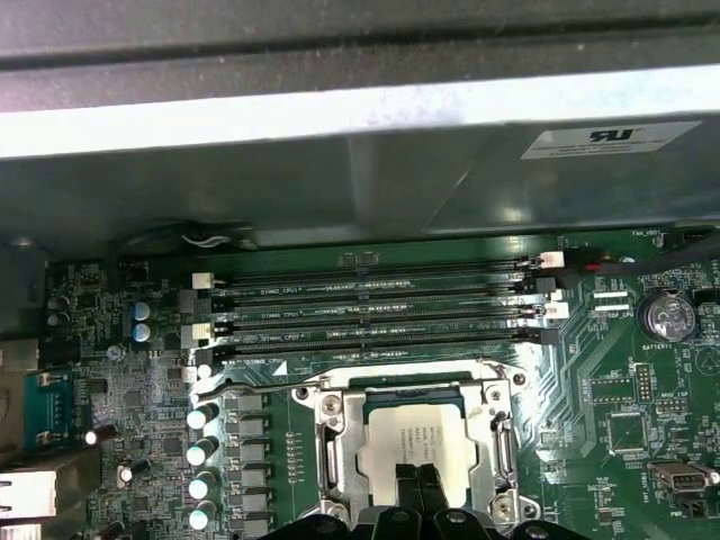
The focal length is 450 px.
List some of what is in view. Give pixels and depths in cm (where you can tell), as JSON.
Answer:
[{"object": "case wall", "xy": [339, 169]}, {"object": "silvery cpu cover", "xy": [339, 444], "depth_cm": 18.5}]

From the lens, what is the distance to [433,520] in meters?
0.099

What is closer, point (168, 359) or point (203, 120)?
point (203, 120)

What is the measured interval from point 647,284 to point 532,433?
0.084 meters

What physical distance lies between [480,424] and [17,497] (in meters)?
0.181

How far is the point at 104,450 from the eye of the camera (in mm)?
193

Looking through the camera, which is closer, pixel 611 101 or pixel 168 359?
pixel 611 101

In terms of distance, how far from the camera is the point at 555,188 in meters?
0.129

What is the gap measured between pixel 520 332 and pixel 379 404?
68 millimetres

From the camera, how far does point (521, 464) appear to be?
191mm

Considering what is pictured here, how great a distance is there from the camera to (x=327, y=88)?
0.162 feet

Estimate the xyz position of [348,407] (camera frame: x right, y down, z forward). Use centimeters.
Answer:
(-0.5, 5.5, 18.6)

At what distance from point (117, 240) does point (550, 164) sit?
0.151m

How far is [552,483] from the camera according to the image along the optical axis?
19.0cm

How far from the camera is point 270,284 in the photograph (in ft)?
0.644

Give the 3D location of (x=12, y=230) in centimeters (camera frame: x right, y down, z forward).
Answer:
(-10.9, -1.4, 13.8)

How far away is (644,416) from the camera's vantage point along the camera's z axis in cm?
19.2
